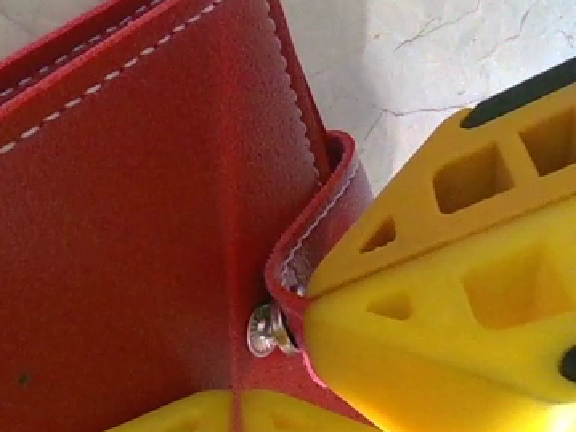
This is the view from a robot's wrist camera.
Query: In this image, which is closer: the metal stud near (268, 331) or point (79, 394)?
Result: point (79, 394)
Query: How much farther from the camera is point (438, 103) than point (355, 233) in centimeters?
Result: 7.9cm
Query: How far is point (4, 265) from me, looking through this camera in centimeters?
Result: 6.5cm
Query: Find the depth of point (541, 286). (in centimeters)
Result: 7.8cm
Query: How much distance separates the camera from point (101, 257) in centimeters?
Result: 7.4cm
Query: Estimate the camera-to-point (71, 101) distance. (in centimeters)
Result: 6.8cm
